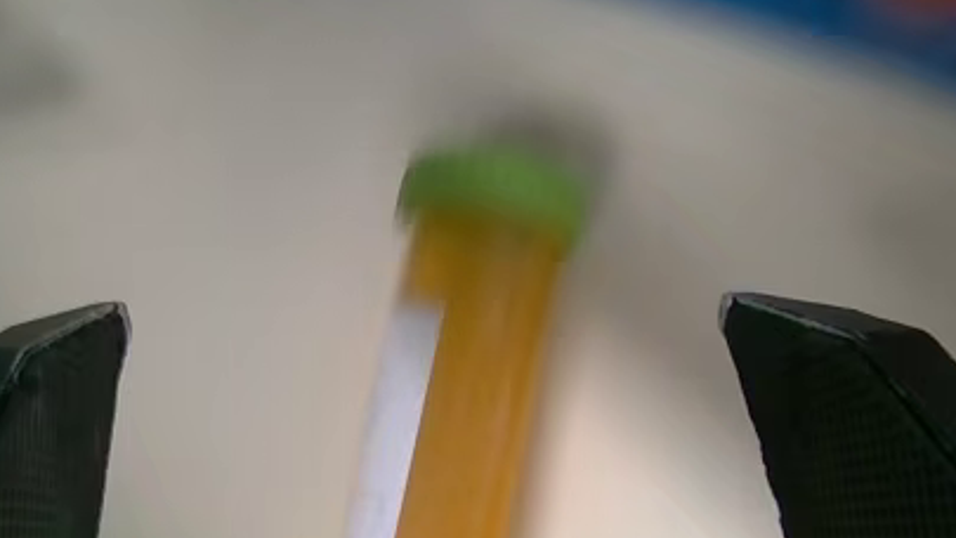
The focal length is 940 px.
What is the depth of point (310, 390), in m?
0.19
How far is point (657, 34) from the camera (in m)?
0.18
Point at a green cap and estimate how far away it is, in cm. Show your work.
Position in the image: (513, 182)
Endpoints: (409, 172), (588, 202)
Apparent size = sqrt((588 - 409)^2 + (202 - 172)^2) = 181 px
True size ≈ 3.3 cm
Depth = focal length * true size / apparent size = 940 * 3.3 / 181 = 17.1 cm
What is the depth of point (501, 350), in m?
0.16
